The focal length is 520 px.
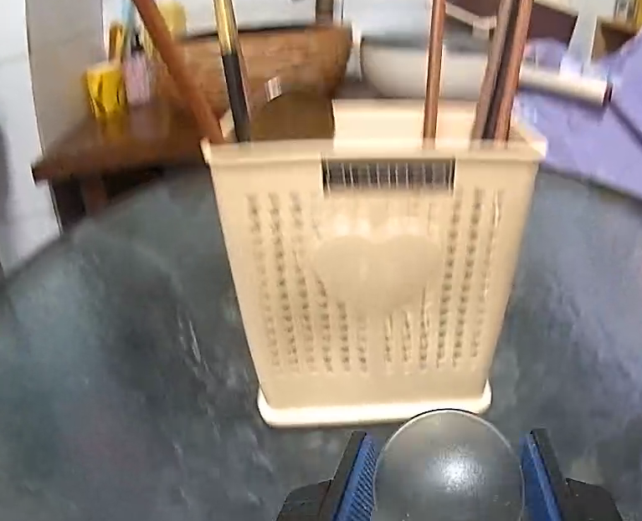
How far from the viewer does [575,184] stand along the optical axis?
1.914 feet

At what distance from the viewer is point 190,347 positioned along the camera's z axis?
35.1 centimetres

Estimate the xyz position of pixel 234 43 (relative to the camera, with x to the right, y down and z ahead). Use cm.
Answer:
(-4.8, -10.9, 24.3)

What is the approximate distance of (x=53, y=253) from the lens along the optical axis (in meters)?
0.492

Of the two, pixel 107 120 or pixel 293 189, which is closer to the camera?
pixel 293 189

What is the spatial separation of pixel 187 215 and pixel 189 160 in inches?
13.07

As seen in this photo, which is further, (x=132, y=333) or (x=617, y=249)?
(x=617, y=249)

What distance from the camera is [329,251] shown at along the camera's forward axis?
22.1 cm

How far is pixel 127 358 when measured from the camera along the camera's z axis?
345 millimetres

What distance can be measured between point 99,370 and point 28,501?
0.370 feet

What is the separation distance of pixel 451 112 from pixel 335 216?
96 mm

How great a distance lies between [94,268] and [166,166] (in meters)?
0.479

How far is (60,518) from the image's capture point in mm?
231

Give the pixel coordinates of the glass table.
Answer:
(59, 384)

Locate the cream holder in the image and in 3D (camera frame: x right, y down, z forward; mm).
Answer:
(373, 267), at (23, 3, 225)

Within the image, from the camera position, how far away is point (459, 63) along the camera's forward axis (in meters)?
0.795

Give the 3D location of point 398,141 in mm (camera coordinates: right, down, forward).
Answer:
(39, -63, 264)

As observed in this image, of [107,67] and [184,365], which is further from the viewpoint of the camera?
[107,67]

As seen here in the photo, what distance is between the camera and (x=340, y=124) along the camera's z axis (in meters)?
0.261

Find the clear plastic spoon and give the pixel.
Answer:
(453, 484)
